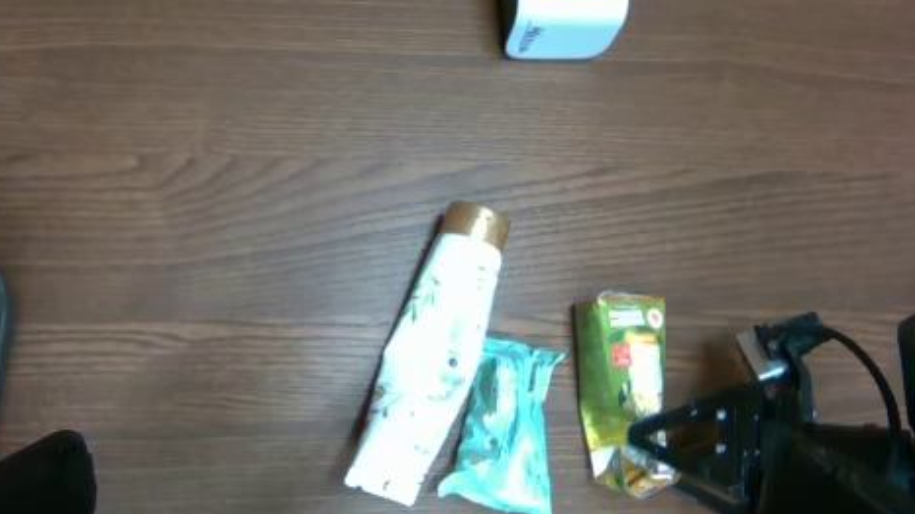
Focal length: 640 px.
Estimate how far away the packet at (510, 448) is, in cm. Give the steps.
Physical size ≈ 11.2 cm
Endpoints: (493, 506), (540, 350)
Size in pixels = √((540 − 493)² + (506 − 350)²) = 163 px
Depth = focal length × physical size / size in pixels = 640 × 11.2 / 163 = 44.0 cm
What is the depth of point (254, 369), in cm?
44.9
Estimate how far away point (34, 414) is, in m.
0.42
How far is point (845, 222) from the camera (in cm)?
54.7
